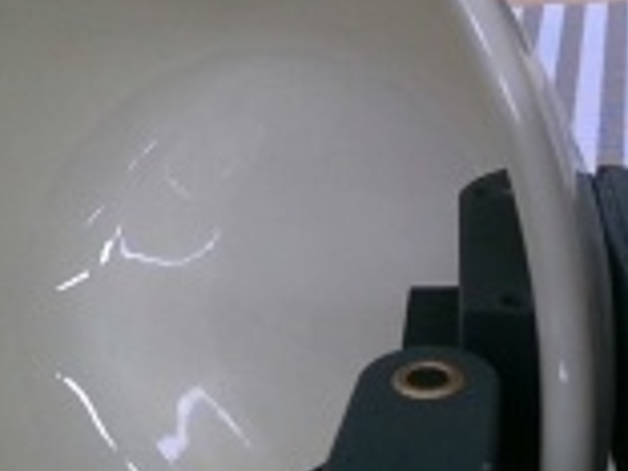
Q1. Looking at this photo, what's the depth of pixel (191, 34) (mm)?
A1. It's roughly 170 mm from the lens.

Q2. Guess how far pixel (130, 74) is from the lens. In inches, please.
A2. The depth is 7.0 in.

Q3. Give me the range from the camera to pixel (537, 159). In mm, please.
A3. Close to 76 mm.

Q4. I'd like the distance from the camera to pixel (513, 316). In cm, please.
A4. It's 7.6 cm away.

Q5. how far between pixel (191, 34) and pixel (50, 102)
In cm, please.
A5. Around 3.2 cm, point to point.

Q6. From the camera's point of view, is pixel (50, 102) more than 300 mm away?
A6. no

